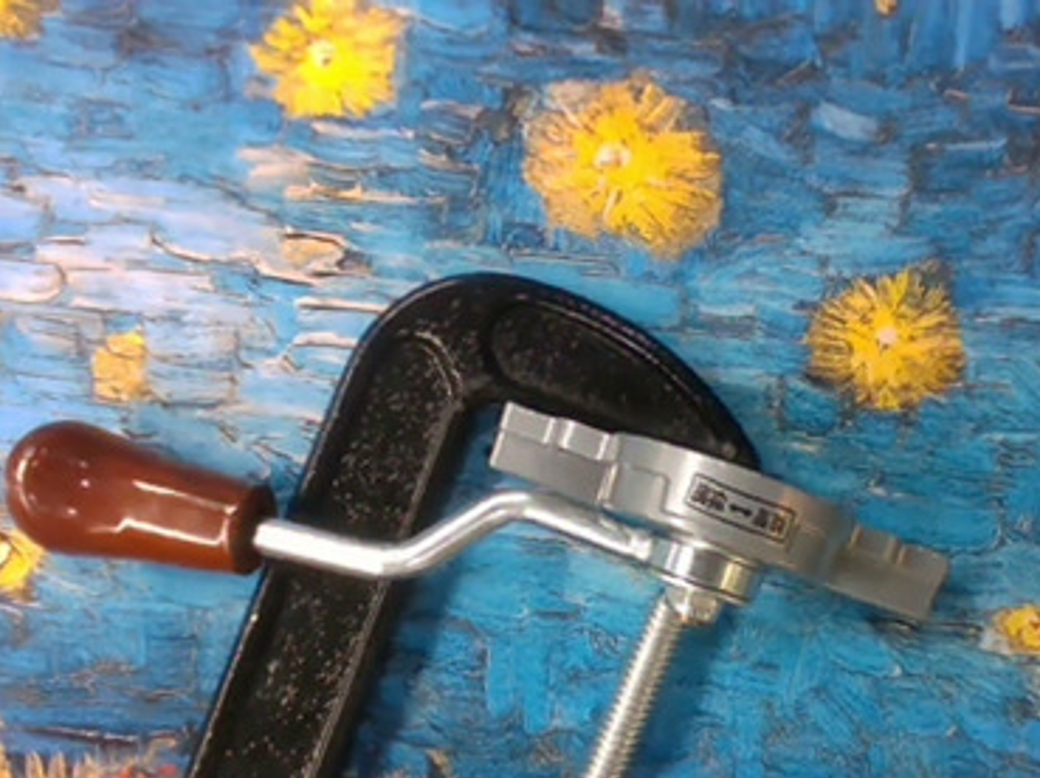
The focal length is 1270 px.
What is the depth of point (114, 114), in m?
0.43
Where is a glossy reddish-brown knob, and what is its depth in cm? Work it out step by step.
Location: (105, 503)
Edge pixels: (6, 470), (251, 535)
Apparent size = sqrt((251 - 6)^2 + (535 - 470)^2) = 253 px
Actual size: about 7.5 cm
Depth = focal length * actual size / apparent size = 1270 * 7.5 / 253 = 37.6 cm
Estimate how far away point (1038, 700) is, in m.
0.43
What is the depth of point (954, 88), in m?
0.43
